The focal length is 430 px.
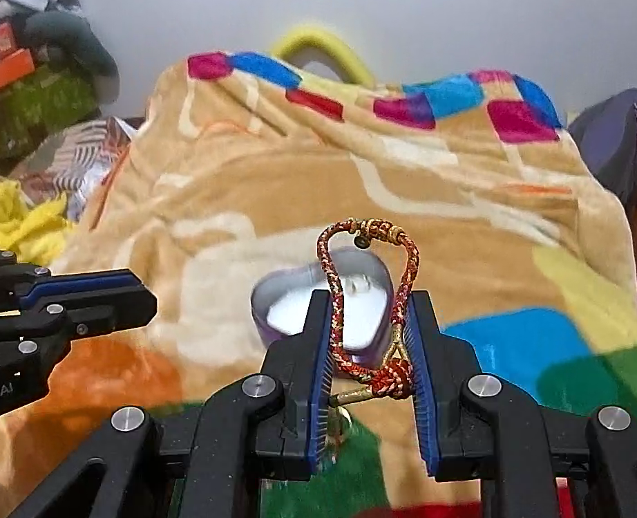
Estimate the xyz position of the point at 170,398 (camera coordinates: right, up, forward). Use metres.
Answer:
(-0.101, -0.095, 0.267)

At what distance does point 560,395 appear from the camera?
22.8cm

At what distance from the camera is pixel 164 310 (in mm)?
337

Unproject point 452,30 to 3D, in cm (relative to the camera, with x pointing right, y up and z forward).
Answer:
(44.1, 76.1, 123.2)

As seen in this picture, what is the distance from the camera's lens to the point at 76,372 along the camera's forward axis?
0.25 m

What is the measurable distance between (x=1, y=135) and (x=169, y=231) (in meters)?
1.62

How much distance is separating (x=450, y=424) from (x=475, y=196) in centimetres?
41.8

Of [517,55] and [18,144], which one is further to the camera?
[18,144]

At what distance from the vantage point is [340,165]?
438 millimetres

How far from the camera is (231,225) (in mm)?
405

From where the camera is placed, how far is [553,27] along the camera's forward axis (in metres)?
1.12

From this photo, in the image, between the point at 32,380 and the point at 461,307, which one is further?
the point at 461,307

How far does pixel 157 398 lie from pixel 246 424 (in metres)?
0.22

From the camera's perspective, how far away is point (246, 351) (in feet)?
0.97

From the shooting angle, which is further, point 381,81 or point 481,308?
point 381,81

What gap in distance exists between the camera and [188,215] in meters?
0.43

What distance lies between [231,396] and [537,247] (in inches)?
13.45
